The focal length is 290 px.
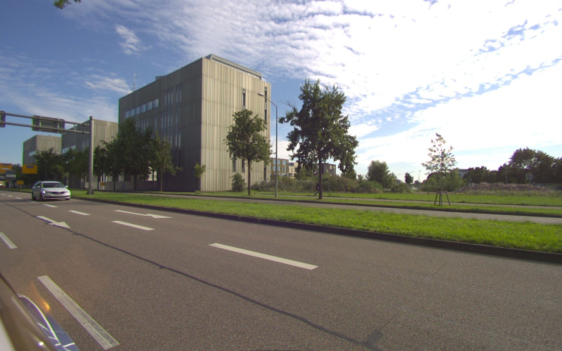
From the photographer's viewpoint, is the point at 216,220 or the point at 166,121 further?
the point at 166,121

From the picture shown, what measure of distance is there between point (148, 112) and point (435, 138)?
61384 mm

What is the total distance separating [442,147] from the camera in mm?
19874

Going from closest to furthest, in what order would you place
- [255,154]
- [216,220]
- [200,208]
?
[216,220] < [200,208] < [255,154]

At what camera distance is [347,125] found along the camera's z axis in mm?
28030

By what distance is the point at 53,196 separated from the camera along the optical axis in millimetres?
22431

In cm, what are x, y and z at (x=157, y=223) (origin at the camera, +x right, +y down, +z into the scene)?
(-417, 168, 1022)

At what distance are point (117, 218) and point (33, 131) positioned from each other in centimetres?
1865

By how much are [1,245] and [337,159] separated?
2198 cm

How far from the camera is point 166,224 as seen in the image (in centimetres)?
1012

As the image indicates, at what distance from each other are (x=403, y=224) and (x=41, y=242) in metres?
9.53

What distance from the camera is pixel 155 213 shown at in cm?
1369

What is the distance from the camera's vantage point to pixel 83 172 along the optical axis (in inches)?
2884

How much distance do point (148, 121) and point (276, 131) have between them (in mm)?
45523

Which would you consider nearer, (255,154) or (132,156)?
(255,154)

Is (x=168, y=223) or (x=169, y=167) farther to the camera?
(x=169, y=167)

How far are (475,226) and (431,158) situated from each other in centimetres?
1428

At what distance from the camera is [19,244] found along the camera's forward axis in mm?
7074

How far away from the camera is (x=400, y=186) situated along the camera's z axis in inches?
2409

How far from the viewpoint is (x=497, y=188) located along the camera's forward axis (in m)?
55.8

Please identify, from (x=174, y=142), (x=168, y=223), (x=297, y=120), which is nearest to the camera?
(x=168, y=223)

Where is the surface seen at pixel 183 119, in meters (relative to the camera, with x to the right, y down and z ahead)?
(-17.64, -10.25, 55.58)

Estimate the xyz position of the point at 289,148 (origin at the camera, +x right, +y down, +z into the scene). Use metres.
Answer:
(1.32, -2.58, 29.50)
